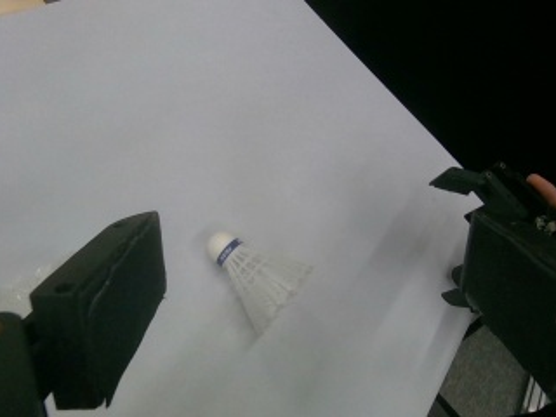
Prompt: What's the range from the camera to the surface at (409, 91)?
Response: 67 centimetres

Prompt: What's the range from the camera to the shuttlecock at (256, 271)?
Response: 27 centimetres

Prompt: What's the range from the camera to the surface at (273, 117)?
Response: 39 centimetres

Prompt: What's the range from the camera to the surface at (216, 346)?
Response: 28 centimetres

